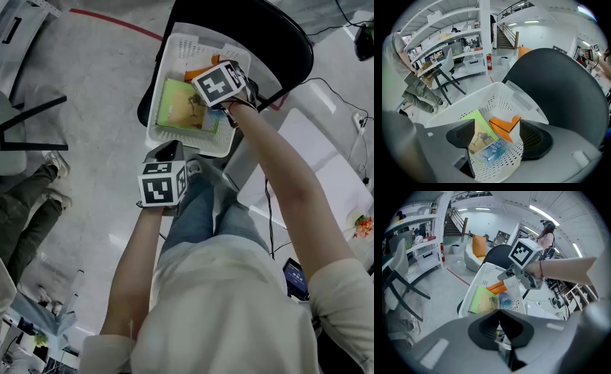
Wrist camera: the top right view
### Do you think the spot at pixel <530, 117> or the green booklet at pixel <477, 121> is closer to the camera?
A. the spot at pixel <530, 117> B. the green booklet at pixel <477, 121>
A

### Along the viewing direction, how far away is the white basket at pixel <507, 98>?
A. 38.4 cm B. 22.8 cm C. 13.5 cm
B

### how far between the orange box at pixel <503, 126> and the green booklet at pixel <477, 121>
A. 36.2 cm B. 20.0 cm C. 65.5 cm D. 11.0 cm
D

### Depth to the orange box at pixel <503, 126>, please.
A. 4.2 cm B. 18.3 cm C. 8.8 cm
B

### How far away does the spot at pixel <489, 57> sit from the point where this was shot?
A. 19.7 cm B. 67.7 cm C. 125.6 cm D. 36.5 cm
C

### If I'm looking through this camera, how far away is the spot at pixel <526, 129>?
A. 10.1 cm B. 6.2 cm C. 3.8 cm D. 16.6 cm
B

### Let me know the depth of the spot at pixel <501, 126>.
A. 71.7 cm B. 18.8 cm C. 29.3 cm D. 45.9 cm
B

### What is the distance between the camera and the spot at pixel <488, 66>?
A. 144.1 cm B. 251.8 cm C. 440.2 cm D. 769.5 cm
A

